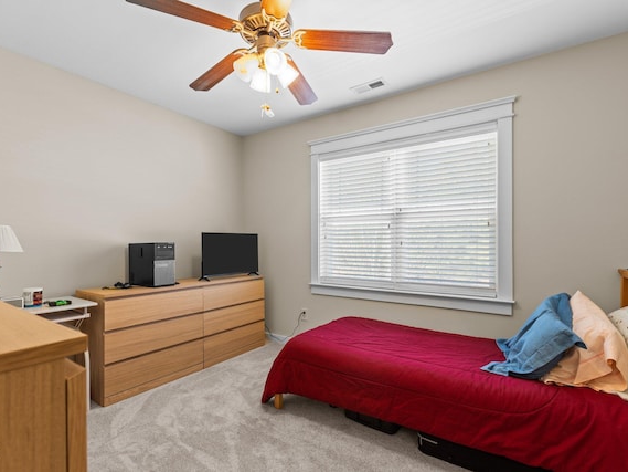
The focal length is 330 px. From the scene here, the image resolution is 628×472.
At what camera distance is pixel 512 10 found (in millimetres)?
2017

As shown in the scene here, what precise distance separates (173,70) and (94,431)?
2685 millimetres

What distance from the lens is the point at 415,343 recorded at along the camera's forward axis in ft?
7.99

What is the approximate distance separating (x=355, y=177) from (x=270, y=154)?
122cm

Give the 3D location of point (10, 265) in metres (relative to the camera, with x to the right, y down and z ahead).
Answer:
(-2.26, 0.22, 2.42)

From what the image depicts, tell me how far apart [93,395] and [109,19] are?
8.74ft

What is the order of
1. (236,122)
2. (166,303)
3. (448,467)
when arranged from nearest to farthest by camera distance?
(448,467) < (166,303) < (236,122)

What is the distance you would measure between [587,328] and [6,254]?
12.4 feet

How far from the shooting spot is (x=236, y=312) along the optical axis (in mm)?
3503

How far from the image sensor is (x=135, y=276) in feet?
9.84

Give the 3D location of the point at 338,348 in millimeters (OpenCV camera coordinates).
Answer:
(166, 775, 2261)

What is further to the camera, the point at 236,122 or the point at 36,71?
the point at 236,122

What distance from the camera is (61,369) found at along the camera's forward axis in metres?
0.46

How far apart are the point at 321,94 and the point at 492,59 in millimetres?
1428

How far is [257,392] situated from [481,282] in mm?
2052

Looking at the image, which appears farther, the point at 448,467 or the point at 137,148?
the point at 137,148

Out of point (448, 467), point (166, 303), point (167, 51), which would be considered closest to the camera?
point (448, 467)

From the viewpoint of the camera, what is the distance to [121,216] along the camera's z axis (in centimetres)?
308

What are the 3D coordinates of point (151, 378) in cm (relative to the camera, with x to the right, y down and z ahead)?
(-136, 119, 274)

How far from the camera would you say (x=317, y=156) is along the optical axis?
3.68 m

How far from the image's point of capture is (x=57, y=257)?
2657mm

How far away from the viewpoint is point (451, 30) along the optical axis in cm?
220

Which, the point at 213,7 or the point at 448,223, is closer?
the point at 213,7
